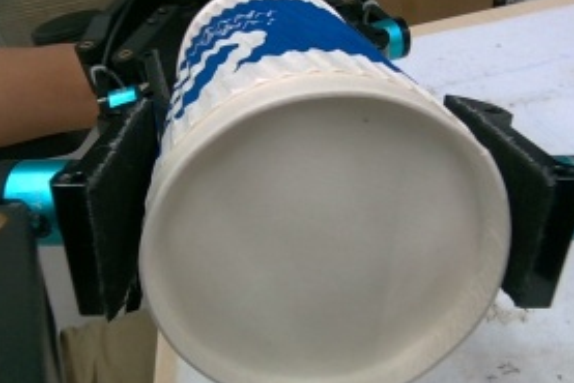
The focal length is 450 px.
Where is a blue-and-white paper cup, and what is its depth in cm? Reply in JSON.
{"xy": [326, 241], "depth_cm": 7.2}
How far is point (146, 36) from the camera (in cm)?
16.4
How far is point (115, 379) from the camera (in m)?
0.343
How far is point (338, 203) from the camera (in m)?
0.070
